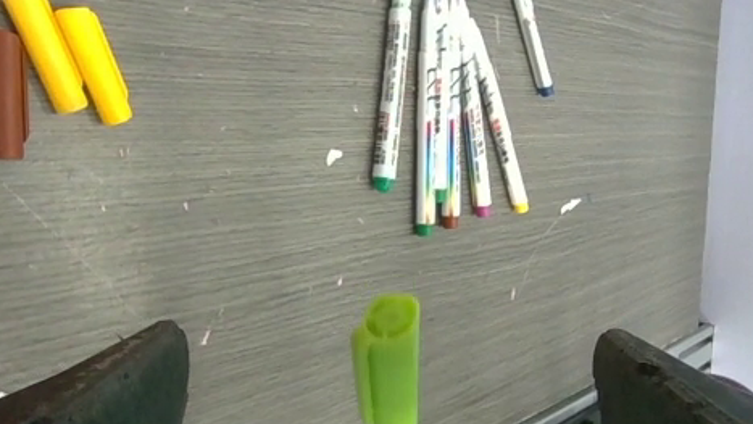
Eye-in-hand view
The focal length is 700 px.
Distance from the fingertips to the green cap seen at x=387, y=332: 0.6 cm.
